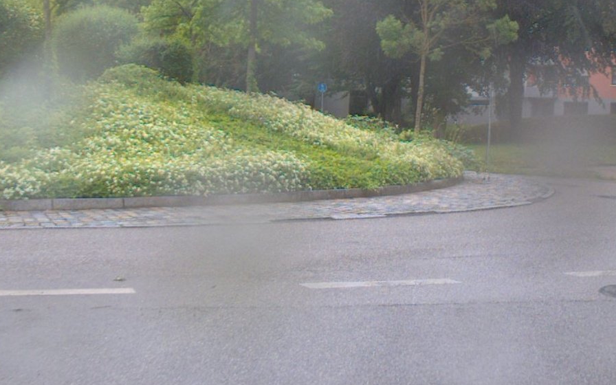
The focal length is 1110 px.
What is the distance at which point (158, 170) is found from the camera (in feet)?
54.9

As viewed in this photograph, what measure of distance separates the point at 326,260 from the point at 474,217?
5.49 metres

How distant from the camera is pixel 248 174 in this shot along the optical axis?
17326 mm

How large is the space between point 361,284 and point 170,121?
35.5ft

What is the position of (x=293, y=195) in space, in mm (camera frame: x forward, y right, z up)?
(17661, -219, -45)

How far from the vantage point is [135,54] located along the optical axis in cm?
2442

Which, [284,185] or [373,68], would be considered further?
[373,68]

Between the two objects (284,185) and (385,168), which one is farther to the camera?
(385,168)

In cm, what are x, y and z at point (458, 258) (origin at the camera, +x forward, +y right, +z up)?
(1167, 157, -66)

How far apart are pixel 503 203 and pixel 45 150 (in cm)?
747

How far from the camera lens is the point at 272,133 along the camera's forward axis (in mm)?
20929

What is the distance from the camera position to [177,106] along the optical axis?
2070cm

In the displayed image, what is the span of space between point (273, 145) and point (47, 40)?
594 cm

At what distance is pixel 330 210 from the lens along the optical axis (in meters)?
15.8

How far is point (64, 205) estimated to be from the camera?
1593 cm

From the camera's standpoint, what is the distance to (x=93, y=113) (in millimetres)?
20038

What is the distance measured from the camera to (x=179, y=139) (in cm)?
1872

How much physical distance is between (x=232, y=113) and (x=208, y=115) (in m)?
0.85

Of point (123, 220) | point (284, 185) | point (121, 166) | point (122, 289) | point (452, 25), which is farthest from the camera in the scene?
point (452, 25)

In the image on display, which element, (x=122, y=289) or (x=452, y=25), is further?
(x=452, y=25)

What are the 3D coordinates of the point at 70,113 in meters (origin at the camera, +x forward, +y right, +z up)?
(19.86, -4.24, 1.34)

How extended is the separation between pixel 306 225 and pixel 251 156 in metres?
3.57

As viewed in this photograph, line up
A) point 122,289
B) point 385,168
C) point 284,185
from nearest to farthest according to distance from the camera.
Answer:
point 122,289 < point 284,185 < point 385,168
